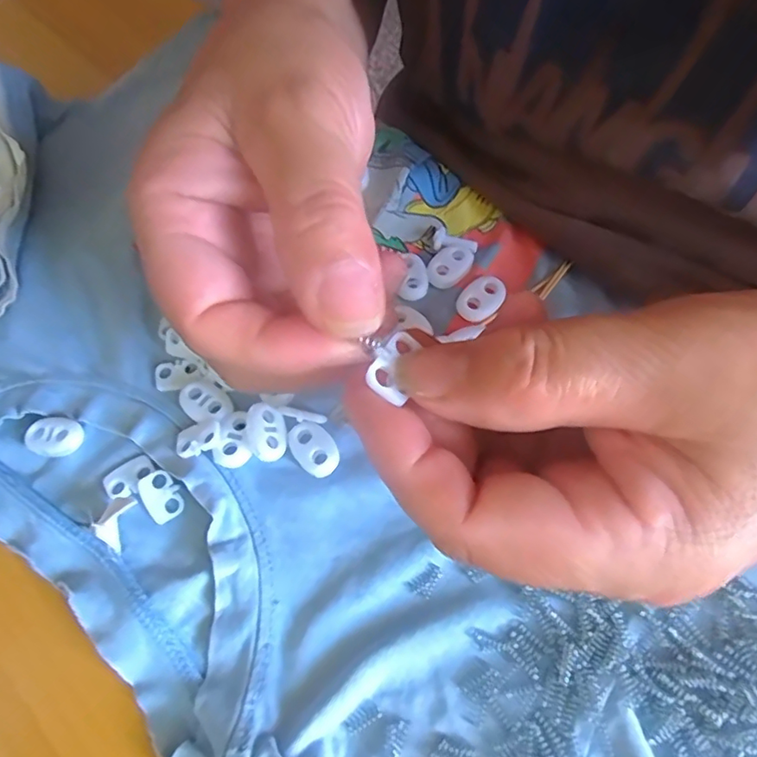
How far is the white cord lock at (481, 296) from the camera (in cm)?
22.9
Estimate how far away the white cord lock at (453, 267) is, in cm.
23.6
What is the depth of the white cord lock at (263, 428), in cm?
20.7
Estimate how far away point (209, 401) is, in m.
0.21
